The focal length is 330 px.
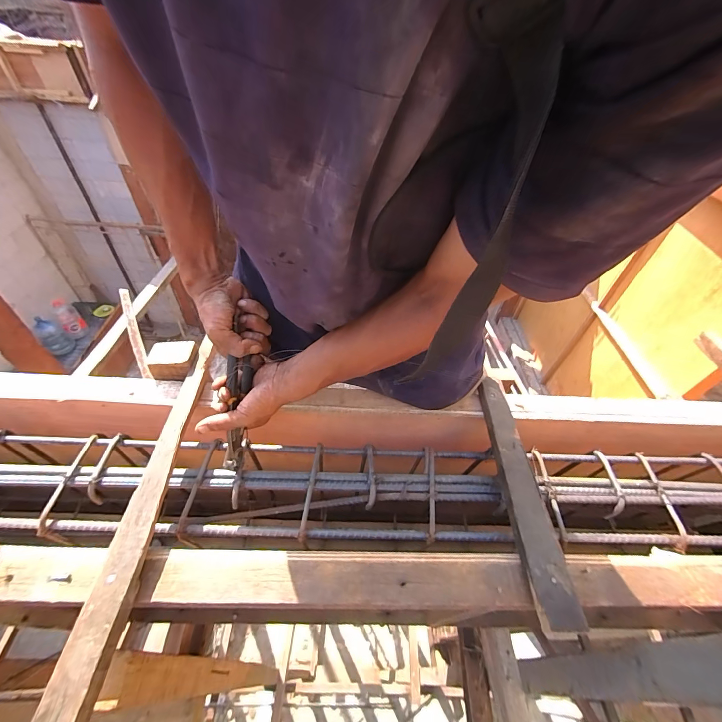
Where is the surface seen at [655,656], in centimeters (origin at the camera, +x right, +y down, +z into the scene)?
(32.8, 32.9, 36.9)

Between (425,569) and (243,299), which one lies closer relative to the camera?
(425,569)

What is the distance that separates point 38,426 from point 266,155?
2.195 ft

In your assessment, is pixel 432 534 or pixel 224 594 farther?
pixel 432 534

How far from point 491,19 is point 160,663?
0.723 metres

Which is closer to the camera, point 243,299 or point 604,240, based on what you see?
point 604,240

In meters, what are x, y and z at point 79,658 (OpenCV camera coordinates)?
(-0.269, 0.285, 0.317)

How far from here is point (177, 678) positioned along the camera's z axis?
20.00 inches

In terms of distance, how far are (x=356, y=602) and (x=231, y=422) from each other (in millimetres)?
265

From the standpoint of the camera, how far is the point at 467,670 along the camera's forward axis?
2.487 ft

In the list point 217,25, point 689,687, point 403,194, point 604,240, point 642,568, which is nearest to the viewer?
point 217,25

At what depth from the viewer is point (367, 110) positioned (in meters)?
0.151

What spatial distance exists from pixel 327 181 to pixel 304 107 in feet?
0.123

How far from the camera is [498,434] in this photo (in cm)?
49.9

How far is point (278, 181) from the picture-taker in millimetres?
201

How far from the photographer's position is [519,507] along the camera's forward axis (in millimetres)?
431

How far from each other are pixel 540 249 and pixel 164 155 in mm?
370

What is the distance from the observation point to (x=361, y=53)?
0.449 ft

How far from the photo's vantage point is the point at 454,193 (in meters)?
0.210

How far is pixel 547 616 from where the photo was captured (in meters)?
0.365

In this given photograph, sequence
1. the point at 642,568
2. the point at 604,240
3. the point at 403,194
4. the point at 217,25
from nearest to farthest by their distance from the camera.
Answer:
the point at 217,25 < the point at 604,240 < the point at 403,194 < the point at 642,568

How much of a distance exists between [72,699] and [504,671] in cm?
68.9

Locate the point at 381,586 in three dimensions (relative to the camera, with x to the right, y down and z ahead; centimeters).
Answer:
(2.4, 27.0, 39.5)
